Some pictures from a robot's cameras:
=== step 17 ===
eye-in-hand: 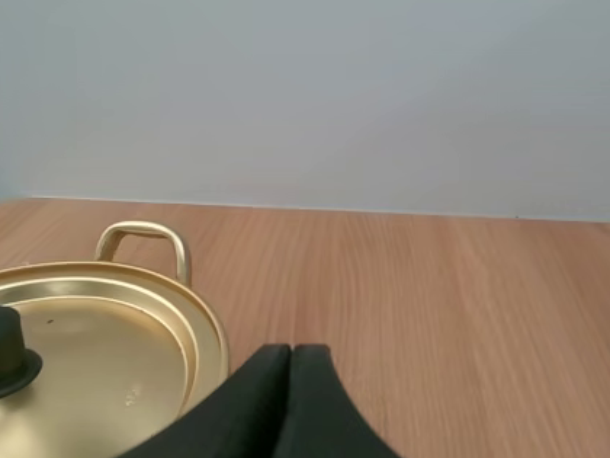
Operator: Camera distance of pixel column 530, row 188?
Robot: 472 mm
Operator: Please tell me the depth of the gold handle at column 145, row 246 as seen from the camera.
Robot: 449 mm
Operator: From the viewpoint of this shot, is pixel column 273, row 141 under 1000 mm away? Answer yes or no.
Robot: yes
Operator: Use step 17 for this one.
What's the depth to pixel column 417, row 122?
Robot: 456 mm
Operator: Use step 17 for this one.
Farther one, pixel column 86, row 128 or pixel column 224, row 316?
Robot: pixel column 86, row 128
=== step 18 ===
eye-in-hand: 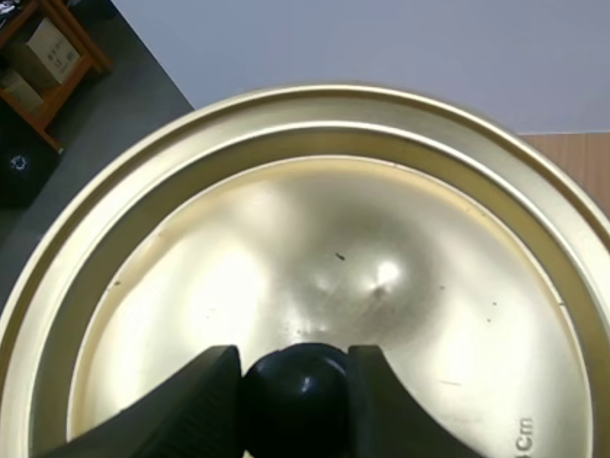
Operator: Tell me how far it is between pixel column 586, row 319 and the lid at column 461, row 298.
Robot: 30 mm
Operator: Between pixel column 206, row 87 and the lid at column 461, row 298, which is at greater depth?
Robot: pixel column 206, row 87
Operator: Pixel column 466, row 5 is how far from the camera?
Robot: 427 mm
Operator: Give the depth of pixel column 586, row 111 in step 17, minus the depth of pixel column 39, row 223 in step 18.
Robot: -1550 mm
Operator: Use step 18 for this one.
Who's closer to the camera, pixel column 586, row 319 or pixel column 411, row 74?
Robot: pixel column 586, row 319
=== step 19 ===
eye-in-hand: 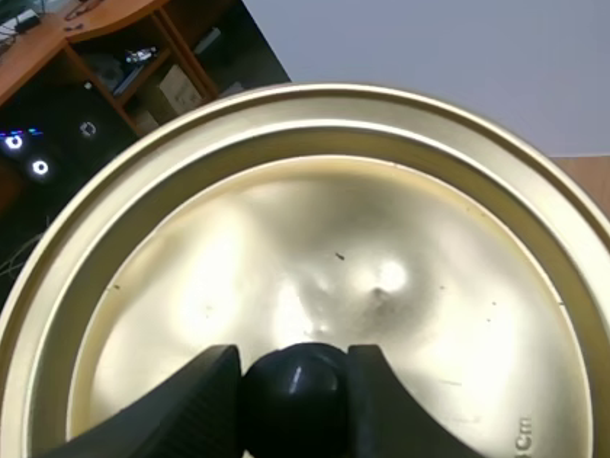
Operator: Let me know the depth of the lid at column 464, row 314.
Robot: 138 mm
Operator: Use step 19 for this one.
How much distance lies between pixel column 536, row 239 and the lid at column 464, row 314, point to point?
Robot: 26 mm
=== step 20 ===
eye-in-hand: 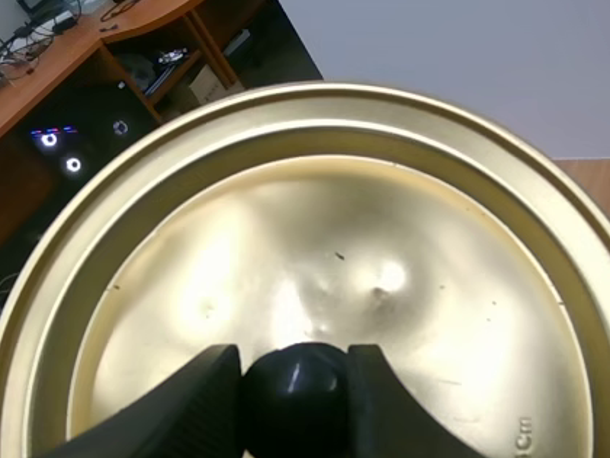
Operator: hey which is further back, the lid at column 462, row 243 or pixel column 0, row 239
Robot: pixel column 0, row 239
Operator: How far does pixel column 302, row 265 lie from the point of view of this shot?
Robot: 149 mm
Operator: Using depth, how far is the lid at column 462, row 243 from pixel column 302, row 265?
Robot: 42 mm
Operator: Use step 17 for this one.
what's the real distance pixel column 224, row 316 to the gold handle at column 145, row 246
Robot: 113 mm
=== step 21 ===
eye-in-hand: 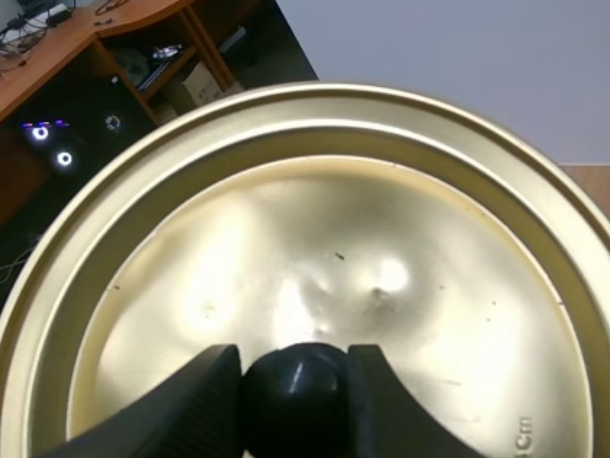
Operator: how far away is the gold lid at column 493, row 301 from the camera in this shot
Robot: 136 mm
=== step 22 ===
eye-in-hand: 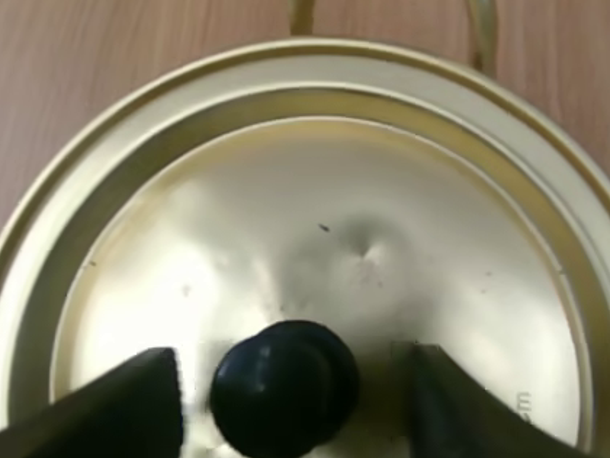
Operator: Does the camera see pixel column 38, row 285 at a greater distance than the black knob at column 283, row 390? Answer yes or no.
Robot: yes
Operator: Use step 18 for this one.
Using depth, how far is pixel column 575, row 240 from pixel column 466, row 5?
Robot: 352 mm
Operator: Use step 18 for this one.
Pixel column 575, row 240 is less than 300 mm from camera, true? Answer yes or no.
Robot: yes
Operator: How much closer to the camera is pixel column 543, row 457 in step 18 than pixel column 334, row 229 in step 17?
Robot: 348 mm
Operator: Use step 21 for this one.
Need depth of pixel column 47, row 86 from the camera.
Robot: 2119 mm
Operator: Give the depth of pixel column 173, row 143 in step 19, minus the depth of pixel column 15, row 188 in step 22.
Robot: -80 mm
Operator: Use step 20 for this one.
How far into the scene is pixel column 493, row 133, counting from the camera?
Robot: 136 mm
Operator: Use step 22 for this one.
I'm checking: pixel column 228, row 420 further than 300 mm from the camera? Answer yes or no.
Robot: no
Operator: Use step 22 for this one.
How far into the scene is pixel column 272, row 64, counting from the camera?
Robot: 137 mm
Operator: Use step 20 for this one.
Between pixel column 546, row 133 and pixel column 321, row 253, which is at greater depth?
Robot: pixel column 546, row 133
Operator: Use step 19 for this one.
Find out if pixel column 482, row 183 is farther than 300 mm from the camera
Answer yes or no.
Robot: no
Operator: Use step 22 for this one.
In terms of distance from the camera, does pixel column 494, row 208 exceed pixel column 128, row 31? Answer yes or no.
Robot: no
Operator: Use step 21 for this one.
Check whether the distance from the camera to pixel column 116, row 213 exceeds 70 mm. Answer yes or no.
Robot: yes
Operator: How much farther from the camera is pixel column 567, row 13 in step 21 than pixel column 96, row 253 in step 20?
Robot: 309 mm
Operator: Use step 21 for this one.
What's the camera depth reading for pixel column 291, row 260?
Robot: 150 mm
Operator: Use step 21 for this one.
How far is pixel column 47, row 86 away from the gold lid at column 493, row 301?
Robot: 2274 mm
